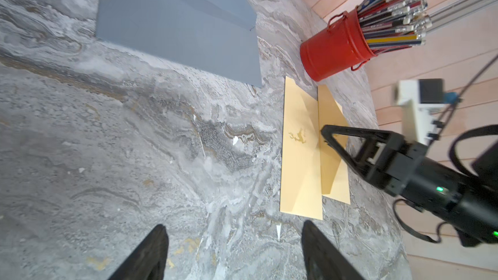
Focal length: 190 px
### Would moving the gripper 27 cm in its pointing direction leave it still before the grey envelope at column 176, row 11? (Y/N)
N

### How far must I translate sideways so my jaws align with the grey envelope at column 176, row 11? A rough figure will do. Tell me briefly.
7 cm to the left.

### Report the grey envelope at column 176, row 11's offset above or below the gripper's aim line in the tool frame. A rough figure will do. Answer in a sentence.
Shift 9 cm up to line up.

